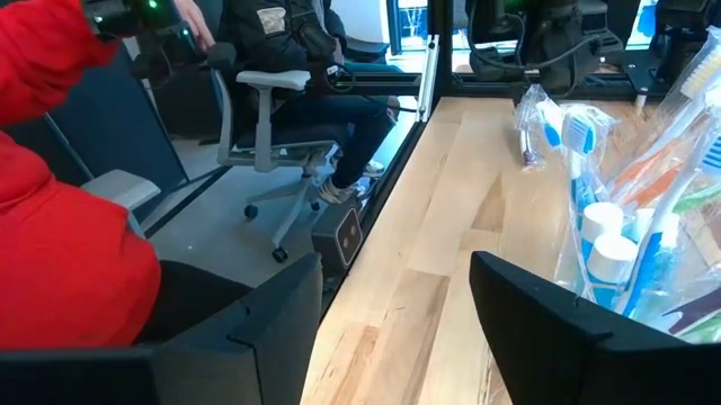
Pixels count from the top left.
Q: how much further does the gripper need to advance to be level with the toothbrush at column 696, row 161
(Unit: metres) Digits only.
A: 0.088
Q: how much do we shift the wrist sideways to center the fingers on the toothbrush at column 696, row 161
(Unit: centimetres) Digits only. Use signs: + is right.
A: 16.1
